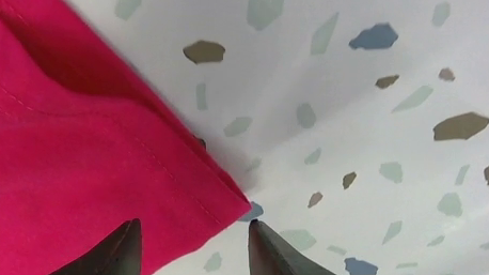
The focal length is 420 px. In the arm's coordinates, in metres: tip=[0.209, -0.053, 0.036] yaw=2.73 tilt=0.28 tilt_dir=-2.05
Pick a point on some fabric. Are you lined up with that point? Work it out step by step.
Fabric: pixel (8, 141)
Where the gripper would land: (193, 183)
Offset right in the picture: about -0.070 m
Offset up in the picture: about 0.021 m
Picture right, in the arm's axes = (cos(yaw), sin(yaw)) = (cos(2.73), sin(2.73)) = (-0.916, 0.400)
Picture up, in the arm's axes = (-sin(yaw), cos(yaw)) = (-0.400, -0.916)
Move = offset right * picture right + offset up * picture up = -0.070 * (-0.916, 0.400) + 0.021 * (-0.400, -0.916) = (0.056, -0.047) m
Target = tip + move = (0.209, -0.053) + (0.056, -0.047) = (0.265, -0.100) m
Distance to move = sqrt(0.056^2 + (-0.047)^2) = 0.073 m
Lined up (within 0.02 m)? 0.073 >= 0.02, so no
